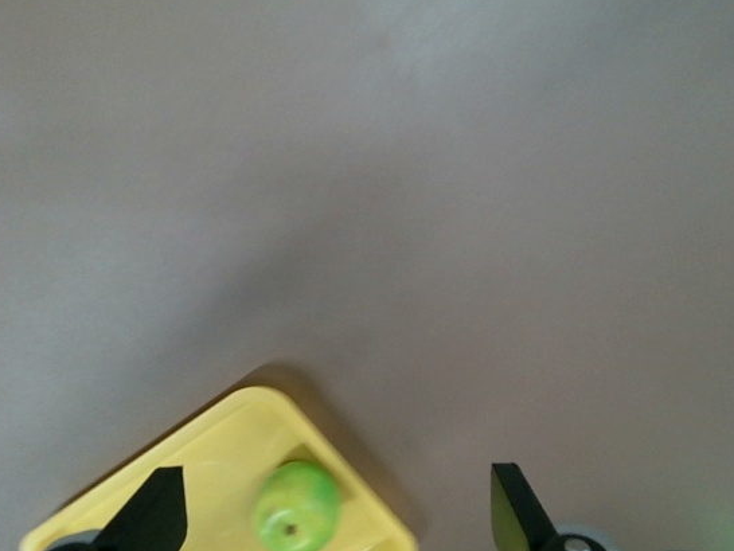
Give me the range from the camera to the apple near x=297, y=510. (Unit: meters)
0.464 meters

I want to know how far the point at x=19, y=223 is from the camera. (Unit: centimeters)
44.6 centimeters

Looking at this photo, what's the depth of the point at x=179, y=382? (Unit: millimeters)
496 millimeters

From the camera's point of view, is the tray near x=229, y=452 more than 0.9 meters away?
nope

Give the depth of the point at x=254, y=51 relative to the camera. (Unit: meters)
0.404 meters

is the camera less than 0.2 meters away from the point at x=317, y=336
nope

